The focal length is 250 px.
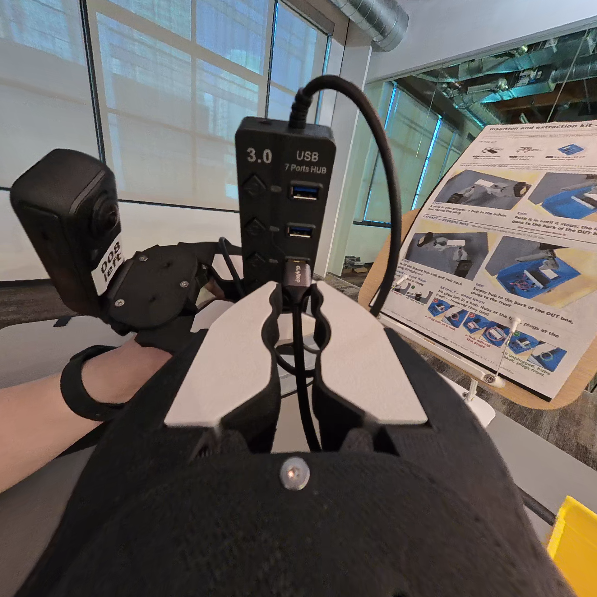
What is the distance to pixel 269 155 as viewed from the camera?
115 millimetres

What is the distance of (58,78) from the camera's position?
6.041 ft

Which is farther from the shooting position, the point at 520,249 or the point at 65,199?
the point at 520,249

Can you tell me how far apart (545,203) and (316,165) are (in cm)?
43.7

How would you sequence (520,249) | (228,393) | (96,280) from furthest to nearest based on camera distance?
1. (520,249)
2. (96,280)
3. (228,393)

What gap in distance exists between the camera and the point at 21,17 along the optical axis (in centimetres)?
165.7

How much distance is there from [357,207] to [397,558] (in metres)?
4.648

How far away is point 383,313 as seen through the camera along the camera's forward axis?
1.577 ft

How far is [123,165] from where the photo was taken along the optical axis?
223.8 centimetres

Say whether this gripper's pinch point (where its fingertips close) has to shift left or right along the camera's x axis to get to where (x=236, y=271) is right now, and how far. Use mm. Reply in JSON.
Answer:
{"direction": "left", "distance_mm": 46}

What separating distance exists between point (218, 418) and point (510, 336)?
1.400 ft

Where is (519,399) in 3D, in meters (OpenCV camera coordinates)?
(0.295, 0.135, 0.334)

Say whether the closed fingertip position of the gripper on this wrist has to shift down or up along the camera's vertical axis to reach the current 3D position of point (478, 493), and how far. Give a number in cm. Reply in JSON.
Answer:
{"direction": "down", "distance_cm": 4.6}

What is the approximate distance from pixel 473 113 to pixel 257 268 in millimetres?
5606

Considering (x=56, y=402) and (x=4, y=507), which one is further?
(x=4, y=507)

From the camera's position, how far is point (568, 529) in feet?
0.794

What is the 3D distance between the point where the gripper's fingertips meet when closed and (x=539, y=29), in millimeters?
3142

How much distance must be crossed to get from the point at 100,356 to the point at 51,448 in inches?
3.51

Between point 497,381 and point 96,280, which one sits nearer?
point 96,280

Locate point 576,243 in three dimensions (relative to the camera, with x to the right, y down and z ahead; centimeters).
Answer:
(36.4, -7.2, 32.8)

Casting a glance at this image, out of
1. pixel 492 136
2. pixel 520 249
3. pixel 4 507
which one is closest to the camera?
pixel 4 507

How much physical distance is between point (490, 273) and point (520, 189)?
14.5cm

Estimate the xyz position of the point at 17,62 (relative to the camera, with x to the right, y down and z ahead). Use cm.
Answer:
(-191.9, -160.7, 170.9)

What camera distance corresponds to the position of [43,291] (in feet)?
6.775

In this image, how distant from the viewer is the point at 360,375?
7.6 cm

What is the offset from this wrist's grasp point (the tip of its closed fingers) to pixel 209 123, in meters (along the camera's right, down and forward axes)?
(-0.899, -1.755, 2.377)

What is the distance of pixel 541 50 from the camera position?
95.40 inches
